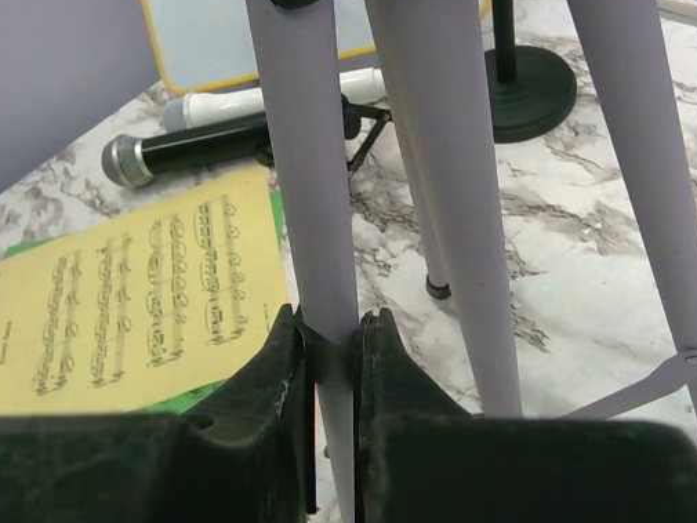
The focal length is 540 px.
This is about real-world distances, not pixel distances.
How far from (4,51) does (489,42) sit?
0.511m

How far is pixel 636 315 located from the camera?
326 mm

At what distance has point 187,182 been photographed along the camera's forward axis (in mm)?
524

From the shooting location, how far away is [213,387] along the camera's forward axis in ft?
1.264

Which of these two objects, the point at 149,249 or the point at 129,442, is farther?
the point at 149,249

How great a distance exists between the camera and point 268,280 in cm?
42.6

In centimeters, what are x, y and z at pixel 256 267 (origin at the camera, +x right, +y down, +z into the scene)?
(-7.4, 0.4, 43.8)

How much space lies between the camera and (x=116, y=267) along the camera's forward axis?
0.485m

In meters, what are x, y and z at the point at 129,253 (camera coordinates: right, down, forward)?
(-0.196, -0.008, 0.490)

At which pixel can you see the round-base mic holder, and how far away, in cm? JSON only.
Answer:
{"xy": [529, 87], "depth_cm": 44.3}

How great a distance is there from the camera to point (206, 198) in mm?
502

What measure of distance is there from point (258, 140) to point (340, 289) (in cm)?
41.0

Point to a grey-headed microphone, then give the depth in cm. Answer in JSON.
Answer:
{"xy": [218, 148], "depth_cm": 50.3}

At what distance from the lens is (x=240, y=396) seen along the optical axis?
87mm

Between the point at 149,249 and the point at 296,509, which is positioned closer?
the point at 296,509

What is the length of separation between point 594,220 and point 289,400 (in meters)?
0.344

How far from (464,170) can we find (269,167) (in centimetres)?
40.2

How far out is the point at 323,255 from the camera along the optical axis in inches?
4.17

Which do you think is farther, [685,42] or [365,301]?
[685,42]
